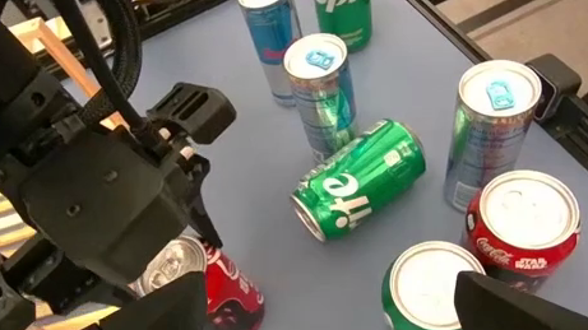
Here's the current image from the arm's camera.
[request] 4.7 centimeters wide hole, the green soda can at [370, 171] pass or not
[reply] No.
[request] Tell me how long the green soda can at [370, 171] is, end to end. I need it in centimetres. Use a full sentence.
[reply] From one end to the other, the green soda can at [370, 171] is roughly 13 centimeters.
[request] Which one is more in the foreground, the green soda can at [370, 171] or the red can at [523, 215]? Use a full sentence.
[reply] From the camera's viewpoint, the closer of the green soda can at [370, 171] and the red can at [523, 215] is the red can.
